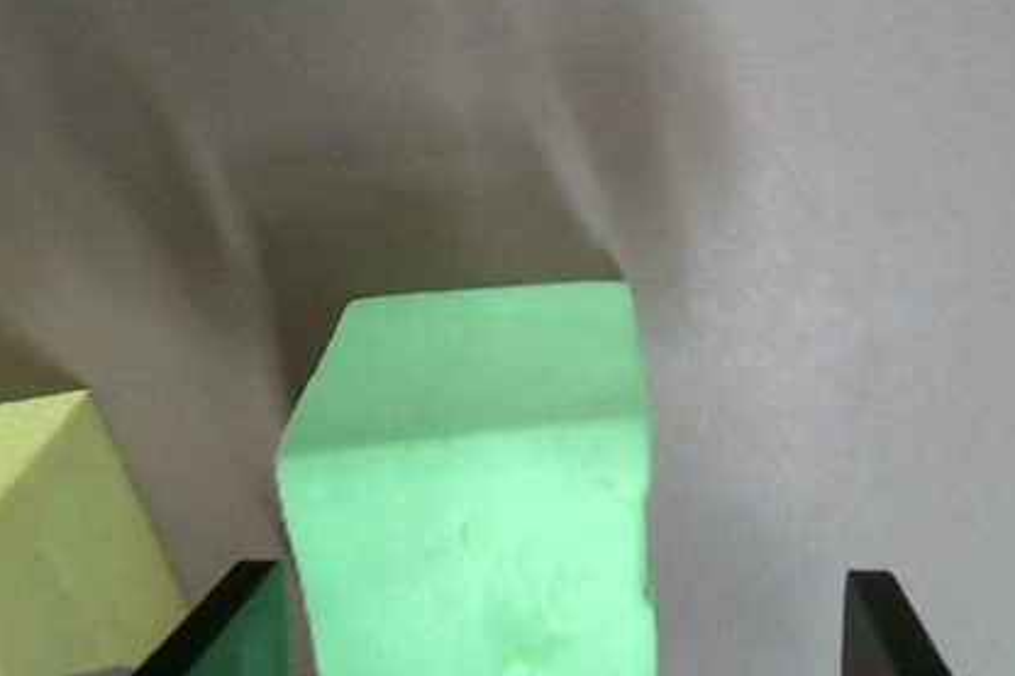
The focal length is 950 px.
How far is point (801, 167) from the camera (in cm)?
19.6
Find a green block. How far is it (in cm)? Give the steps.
Pixel: (464, 457)
Edges: (290, 527), (644, 494)
Apparent size = √((644 − 290)² + (527 − 494)²) = 356 px
True size ≈ 5.3 cm
Distance from the camera = focal length × true size ÷ apparent size = 950 × 5.3 ÷ 356 = 14.1 cm
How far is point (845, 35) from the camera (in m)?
0.187
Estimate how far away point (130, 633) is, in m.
0.198
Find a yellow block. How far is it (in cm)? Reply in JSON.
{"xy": [3, 572], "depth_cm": 16.4}
